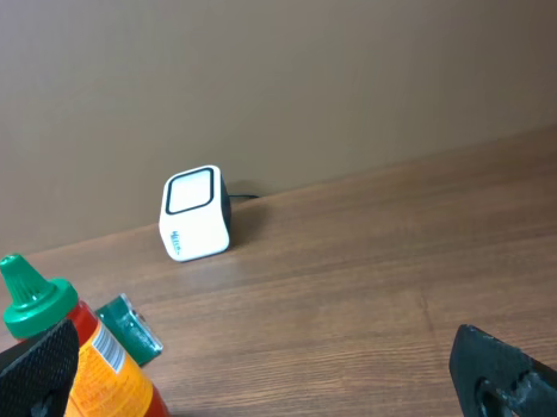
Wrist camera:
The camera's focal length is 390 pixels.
Turning the image 90 degrees clockwise, in which half would the barcode land, bottom or top?
top
Were the green packet located at (123, 321) dragged directly away from the gripper, would it drift left or right in this view?
left
To push the green packet located at (123, 321) toward the gripper, which side of it should your hand go on, right or left, as seen from the camera?
left
